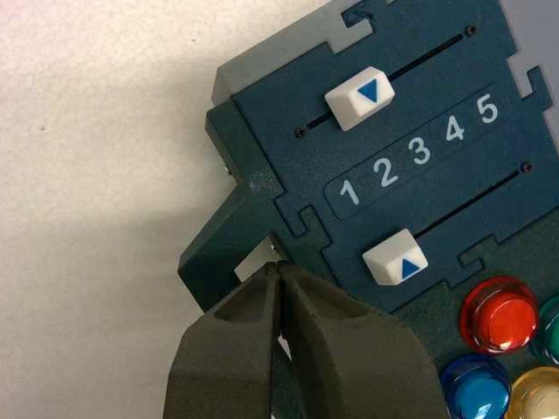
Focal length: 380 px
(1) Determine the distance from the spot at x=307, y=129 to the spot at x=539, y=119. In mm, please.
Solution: About 92 millimetres apart.
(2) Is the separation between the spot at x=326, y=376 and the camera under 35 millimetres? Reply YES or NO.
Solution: NO
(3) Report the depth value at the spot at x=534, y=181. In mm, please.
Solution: 157 millimetres, roughly.
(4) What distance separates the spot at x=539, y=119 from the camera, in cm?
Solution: The camera is 15.4 centimetres from the spot at x=539, y=119.
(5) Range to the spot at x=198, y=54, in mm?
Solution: I'd say 195 millimetres.
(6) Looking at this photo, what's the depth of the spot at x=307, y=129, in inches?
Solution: 5.4 inches.
